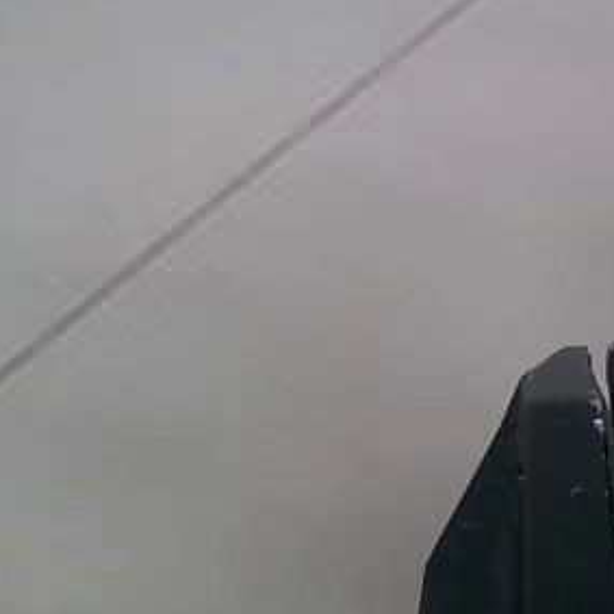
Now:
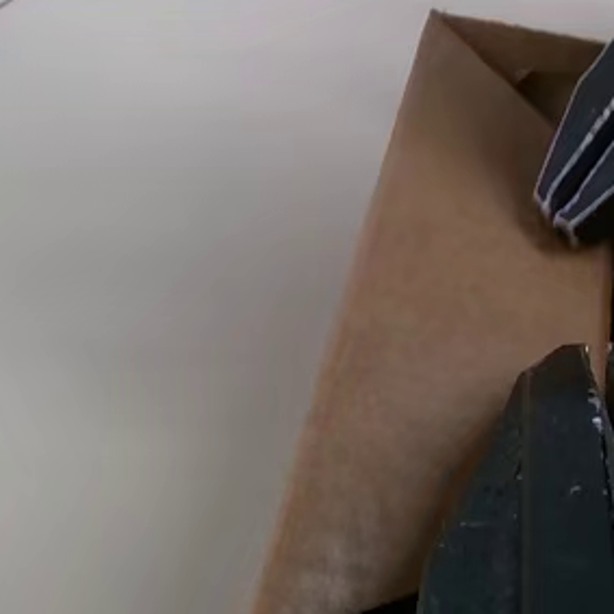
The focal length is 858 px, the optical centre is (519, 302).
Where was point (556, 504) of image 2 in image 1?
on the gripper
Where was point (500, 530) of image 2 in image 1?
on the gripper
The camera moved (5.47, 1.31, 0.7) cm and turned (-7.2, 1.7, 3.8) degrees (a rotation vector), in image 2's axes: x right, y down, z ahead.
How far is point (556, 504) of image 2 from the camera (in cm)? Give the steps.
Match in image 1: it moves with the camera, so can't triangulate
Depth ≈ 6.6 cm
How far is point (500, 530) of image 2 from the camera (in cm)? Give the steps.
Match in image 1: it moves with the camera, so can't triangulate
Depth ≈ 6.7 cm
